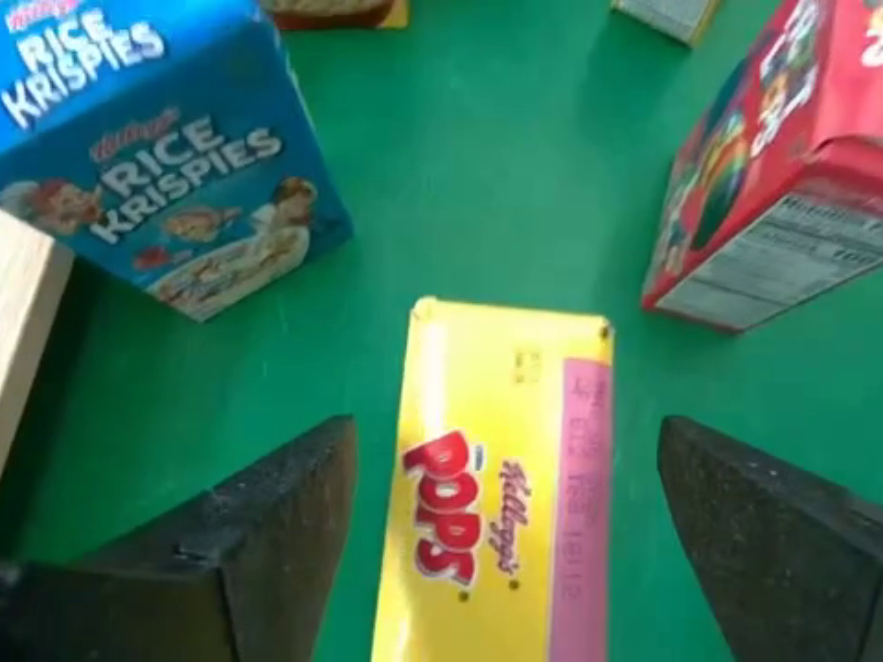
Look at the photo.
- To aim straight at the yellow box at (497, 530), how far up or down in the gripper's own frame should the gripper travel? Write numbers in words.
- Nine millimetres down
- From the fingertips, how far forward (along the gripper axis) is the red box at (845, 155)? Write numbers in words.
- Thirty-four millimetres
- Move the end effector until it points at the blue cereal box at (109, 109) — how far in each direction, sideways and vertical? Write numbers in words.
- Eighty-four millimetres left, then fifty-eight millimetres up
